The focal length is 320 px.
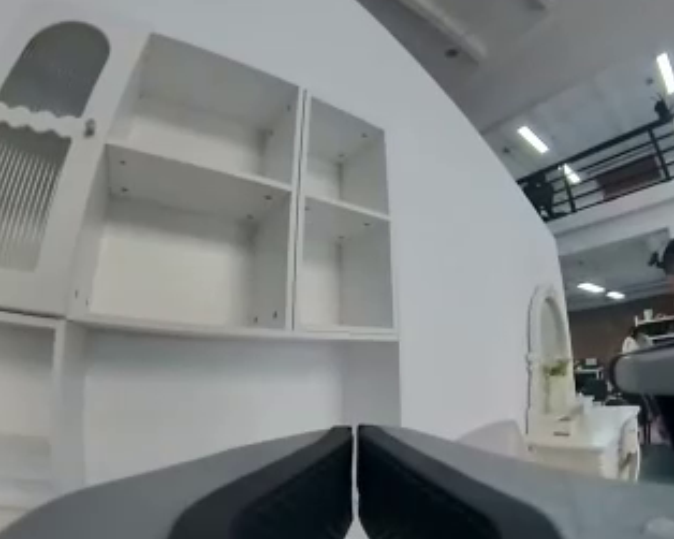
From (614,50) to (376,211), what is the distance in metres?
5.766

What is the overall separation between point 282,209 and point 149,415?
1.894 feet

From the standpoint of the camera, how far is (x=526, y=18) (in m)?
3.939

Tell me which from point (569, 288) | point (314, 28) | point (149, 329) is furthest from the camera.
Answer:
point (569, 288)

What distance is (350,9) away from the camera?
147.5cm

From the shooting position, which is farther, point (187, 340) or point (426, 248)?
point (426, 248)

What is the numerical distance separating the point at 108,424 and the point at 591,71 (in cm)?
644.3

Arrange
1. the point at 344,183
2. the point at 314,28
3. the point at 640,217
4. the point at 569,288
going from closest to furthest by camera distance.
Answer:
the point at 344,183, the point at 314,28, the point at 640,217, the point at 569,288

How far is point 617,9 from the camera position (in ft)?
10.153

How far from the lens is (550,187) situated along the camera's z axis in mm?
4429

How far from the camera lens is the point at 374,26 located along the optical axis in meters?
1.556

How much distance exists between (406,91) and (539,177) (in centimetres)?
421.9

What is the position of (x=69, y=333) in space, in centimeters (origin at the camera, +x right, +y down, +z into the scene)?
(-45.6, 10.9, 46.6)

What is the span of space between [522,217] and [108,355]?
2.316 metres

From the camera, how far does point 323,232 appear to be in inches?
37.68

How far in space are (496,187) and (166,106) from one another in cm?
183.4

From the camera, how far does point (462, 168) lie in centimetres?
167.6

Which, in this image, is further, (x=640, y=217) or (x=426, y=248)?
(x=640, y=217)

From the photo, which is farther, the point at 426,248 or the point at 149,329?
the point at 426,248

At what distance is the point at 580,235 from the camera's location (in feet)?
12.514

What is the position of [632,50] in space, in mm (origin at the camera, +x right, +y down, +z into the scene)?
(4413, -3356, 3206)

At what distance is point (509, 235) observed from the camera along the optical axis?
5.981ft

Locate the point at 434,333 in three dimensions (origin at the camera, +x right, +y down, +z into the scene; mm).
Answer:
(386, 258, 1237)
